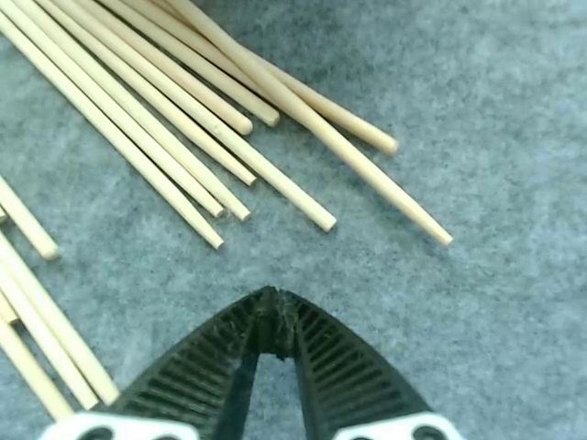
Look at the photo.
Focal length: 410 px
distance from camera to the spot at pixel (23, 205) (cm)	15.0
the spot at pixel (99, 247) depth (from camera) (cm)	14.7
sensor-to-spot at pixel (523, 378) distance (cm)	13.0
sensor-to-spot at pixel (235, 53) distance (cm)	14.7
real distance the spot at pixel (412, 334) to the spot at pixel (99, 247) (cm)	11.2
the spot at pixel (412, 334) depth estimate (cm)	13.5
